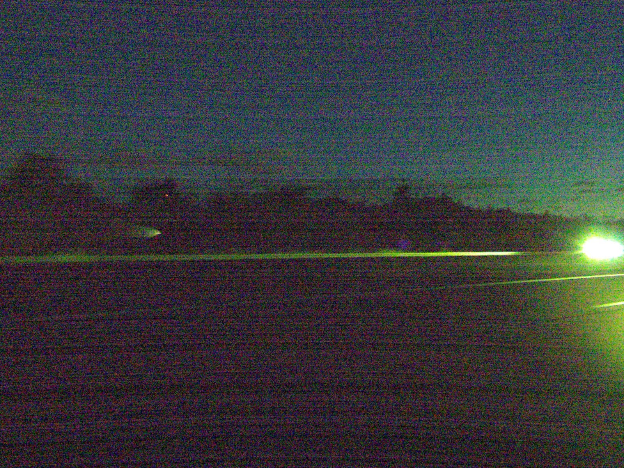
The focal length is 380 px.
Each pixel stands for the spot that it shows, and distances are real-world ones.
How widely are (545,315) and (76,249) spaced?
27497 mm

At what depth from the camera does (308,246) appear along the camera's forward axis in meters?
40.6

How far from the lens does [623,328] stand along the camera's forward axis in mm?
6614

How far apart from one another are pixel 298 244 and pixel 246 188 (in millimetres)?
7087

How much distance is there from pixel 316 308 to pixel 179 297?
3.30m

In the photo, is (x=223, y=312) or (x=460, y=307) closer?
(x=223, y=312)

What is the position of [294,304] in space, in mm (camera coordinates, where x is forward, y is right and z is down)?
(8297, -384, 1459)

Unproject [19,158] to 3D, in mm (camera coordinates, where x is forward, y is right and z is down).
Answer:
(68199, -52922, -13163)

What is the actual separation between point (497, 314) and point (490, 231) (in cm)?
4962

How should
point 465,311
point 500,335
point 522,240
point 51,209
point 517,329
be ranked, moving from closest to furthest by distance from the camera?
point 500,335 → point 517,329 → point 465,311 → point 51,209 → point 522,240

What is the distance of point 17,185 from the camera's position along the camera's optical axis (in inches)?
2518

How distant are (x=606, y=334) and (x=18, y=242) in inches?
1188

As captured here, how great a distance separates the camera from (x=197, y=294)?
30.0 ft

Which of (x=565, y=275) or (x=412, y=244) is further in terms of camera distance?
(x=412, y=244)

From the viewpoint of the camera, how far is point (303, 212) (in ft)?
122

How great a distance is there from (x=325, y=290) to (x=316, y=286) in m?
0.95

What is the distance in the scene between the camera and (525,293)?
10.7 metres

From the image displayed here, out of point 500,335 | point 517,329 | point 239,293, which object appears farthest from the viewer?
point 239,293

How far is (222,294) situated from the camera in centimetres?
926

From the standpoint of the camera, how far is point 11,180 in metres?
68.8

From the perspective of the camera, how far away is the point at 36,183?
227 ft

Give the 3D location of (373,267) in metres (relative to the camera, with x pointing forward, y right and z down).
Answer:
(13.13, 2.09, 1.10)

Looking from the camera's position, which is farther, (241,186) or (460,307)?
(241,186)
